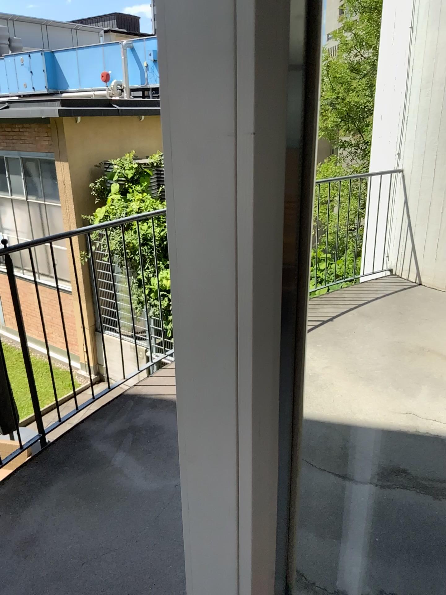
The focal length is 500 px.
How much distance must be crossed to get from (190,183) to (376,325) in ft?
3.18

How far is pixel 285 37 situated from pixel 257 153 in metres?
0.07

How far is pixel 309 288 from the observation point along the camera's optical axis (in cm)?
135

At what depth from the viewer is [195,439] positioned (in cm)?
43

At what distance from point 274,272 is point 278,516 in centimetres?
22

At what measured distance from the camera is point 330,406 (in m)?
1.42

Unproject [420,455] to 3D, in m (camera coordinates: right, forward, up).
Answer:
(0.94, 2.35, -0.78)

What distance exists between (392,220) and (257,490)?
2.82ft

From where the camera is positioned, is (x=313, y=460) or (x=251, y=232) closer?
(x=251, y=232)

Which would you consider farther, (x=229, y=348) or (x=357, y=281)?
(x=357, y=281)

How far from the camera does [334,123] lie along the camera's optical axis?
1.21m

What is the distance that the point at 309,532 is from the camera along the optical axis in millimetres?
1652

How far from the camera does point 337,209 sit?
1268 mm

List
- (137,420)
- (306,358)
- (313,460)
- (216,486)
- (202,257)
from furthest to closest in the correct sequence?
(137,420), (313,460), (306,358), (216,486), (202,257)

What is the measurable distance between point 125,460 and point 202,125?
2263mm

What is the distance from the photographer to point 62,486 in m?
2.20

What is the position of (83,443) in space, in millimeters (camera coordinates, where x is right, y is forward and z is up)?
(-695, 2494, -768)

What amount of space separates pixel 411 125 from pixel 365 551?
157 centimetres

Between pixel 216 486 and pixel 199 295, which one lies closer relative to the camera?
pixel 199 295

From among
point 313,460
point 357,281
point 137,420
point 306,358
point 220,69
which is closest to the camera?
point 220,69

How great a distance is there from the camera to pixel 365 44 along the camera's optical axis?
3.67ft

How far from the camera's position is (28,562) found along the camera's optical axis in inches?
72.3

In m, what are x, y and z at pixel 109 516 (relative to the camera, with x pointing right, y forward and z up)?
(-0.46, 2.04, -0.92)
